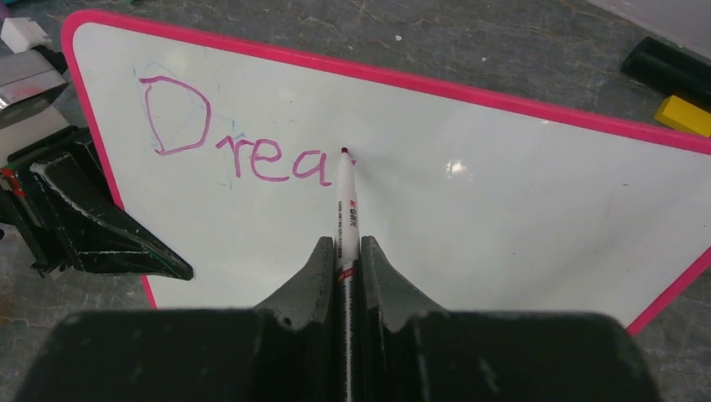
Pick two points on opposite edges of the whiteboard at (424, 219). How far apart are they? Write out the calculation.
True size: about 34.9 cm
Edges: (101, 153), (696, 275)
Size in pixels = sqrt((696 - 101)^2 + (275 - 153)^2) = 607 px
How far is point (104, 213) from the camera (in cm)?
24.9
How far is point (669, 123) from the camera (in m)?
0.378
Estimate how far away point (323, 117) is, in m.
0.182
